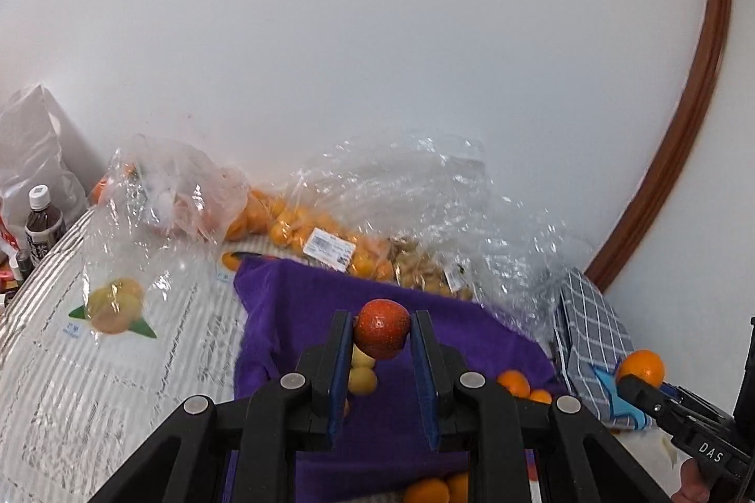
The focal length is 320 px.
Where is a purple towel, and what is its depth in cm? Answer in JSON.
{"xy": [291, 300], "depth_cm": 30.1}
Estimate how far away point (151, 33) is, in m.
0.286
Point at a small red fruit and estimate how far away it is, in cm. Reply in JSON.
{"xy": [381, 326], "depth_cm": 11.3}
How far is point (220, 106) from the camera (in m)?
0.372
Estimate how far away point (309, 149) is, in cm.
42.5
